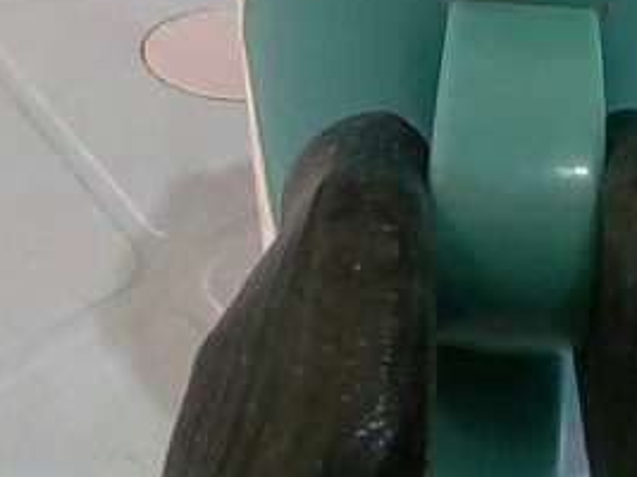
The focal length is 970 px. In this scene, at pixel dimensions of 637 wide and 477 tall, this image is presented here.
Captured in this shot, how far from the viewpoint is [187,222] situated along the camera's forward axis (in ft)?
0.692

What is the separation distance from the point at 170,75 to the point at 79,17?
4.0cm

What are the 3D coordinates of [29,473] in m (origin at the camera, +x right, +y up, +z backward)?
(-0.045, -0.036, -0.163)

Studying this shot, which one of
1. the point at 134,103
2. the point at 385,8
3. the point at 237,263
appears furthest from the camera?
the point at 134,103

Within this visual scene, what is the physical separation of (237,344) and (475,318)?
2.3 centimetres

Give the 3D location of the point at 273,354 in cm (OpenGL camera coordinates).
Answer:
(-0.3, -0.7, -6.5)

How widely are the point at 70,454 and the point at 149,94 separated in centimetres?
10.8

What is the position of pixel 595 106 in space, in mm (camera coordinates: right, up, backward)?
(24, 12, -83)

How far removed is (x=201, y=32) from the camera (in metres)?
0.273

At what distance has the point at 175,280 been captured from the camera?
197 millimetres

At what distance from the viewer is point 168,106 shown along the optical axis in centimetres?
24.3

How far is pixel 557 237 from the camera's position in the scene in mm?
78

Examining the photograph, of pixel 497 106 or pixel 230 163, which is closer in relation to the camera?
pixel 497 106

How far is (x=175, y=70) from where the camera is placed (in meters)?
0.256

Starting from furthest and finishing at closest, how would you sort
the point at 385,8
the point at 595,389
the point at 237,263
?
the point at 237,263, the point at 385,8, the point at 595,389

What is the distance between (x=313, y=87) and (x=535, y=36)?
1.46 inches

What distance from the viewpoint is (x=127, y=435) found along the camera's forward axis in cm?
16.9

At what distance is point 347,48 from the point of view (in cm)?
11.0

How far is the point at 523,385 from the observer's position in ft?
0.292

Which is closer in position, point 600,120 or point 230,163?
point 600,120

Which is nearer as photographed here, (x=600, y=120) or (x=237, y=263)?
(x=600, y=120)

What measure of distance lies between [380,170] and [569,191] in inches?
0.61

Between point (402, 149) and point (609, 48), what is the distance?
2.9cm
